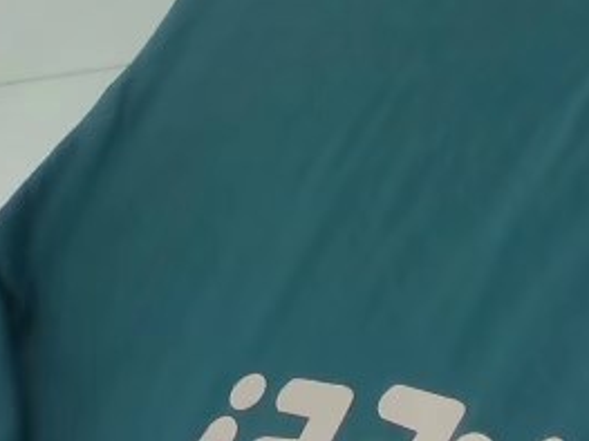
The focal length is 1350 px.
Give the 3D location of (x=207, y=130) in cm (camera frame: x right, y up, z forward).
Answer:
(-3.6, 3.7, 55.5)

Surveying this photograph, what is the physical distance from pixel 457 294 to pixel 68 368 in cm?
16.5

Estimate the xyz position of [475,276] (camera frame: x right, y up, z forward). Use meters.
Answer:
(0.054, -0.017, 0.404)

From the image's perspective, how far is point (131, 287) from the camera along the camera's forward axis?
51.0 centimetres

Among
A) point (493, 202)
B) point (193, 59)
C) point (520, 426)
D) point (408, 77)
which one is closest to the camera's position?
point (520, 426)

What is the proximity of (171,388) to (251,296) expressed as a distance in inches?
1.61

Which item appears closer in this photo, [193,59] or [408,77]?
[408,77]

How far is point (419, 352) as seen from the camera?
0.397 meters

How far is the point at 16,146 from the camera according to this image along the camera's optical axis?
663mm

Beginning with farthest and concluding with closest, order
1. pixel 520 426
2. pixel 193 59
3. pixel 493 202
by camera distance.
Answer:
pixel 193 59, pixel 493 202, pixel 520 426

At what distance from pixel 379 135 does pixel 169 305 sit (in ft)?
0.319

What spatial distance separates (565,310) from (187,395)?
13.8 centimetres

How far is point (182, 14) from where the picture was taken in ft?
2.077

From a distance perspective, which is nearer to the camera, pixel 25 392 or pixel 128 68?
pixel 25 392

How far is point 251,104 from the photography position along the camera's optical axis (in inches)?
21.59

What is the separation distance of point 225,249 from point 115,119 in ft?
0.431

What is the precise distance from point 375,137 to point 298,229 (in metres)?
0.043

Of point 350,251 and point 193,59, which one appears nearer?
point 350,251

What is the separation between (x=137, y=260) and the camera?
52.0cm

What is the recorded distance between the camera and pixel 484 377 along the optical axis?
1.234ft

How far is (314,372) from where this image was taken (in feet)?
1.375

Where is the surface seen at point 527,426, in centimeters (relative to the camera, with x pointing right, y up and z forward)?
(6.0, -5.3, 35.6)

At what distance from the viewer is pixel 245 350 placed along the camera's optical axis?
17.59 inches
